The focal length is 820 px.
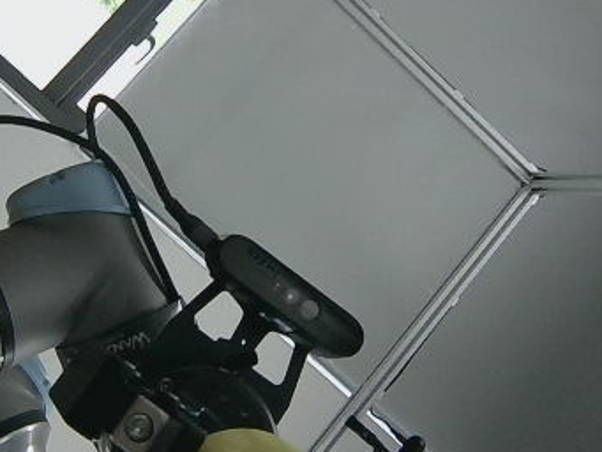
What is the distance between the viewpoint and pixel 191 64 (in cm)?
261.0

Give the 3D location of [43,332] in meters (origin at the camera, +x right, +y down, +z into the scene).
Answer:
(-0.155, 0.064, 0.490)

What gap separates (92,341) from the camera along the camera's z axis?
50.9cm

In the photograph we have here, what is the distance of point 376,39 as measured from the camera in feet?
4.713

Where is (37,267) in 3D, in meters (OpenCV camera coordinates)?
(-0.158, 0.025, 0.486)

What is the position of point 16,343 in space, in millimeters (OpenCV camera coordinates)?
(-167, 69, 479)

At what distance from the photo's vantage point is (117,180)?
547 mm

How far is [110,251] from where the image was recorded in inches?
20.22

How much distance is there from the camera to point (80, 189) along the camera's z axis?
523mm

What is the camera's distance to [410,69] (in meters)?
1.447

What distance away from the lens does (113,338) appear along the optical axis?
1.662ft

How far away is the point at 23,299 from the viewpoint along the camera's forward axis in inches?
18.74
